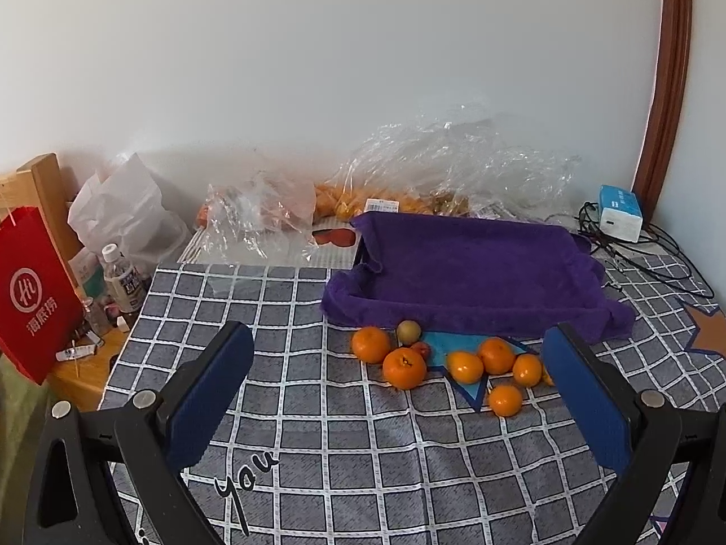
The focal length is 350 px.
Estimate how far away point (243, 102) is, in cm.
56.4
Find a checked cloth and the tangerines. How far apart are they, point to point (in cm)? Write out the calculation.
Checked cloth: at (347, 454), depth ≈ 24.5 cm
Tangerines: at (404, 367), depth ≈ 30.4 cm
Difference across the image ≈ 7.8 cm
Depth difference = 30.4 − 24.5 = 5.9 cm
Straight-line distance = √(difference across the image² + depth difference²) = √(7.8² + 5.9²) = 9.8 cm
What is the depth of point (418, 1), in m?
0.507
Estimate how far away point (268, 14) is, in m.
0.491
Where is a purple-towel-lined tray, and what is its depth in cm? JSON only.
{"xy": [477, 274], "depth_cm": 47.5}
